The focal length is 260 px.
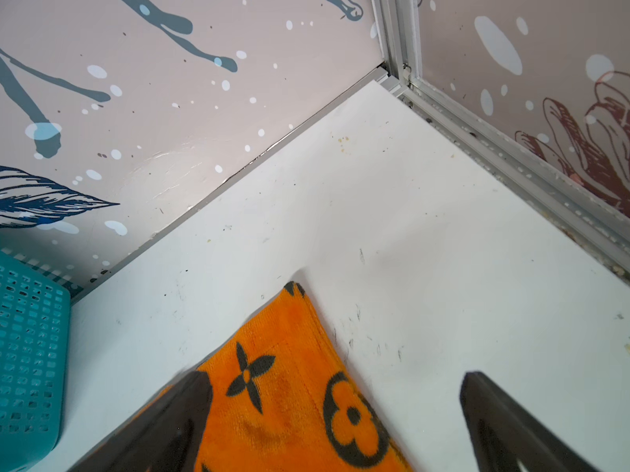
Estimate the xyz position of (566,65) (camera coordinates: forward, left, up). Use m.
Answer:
(0.203, -0.207, 0.131)

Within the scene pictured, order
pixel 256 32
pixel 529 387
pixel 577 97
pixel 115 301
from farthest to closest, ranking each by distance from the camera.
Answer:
pixel 115 301 > pixel 256 32 > pixel 577 97 > pixel 529 387

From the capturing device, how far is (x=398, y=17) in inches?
13.40

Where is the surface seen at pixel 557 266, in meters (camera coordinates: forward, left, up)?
(0.192, -0.188, -0.022)

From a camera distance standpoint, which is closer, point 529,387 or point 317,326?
point 529,387

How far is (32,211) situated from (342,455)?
446mm

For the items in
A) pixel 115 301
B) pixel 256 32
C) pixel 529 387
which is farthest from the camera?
pixel 115 301

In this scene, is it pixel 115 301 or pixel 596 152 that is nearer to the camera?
pixel 596 152

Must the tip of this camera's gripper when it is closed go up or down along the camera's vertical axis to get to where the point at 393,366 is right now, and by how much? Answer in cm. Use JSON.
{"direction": "down", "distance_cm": 4.7}

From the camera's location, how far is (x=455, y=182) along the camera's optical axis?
0.253 m

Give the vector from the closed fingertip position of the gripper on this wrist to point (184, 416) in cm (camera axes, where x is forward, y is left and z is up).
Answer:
(-1.0, 4.7, -0.2)

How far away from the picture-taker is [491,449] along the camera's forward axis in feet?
0.254

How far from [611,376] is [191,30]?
456 millimetres

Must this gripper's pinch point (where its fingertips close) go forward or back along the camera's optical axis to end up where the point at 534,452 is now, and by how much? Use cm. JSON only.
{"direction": "back", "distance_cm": 3.5}

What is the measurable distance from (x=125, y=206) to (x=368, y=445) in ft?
1.343

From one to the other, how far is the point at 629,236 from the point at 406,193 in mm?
187

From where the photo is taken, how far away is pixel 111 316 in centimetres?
35.1

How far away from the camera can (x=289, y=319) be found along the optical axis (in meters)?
0.252

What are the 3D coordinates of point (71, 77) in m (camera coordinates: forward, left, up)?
(0.288, 0.249, 0.152)

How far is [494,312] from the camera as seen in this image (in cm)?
19.6

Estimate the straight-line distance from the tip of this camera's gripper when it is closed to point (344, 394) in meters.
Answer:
0.134

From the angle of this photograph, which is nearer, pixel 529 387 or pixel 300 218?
pixel 529 387

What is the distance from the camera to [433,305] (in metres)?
0.214

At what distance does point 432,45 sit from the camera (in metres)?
0.328

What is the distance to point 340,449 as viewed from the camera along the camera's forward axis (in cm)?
19.6

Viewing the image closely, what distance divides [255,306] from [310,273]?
6.5cm

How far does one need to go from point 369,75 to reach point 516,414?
41.1 centimetres
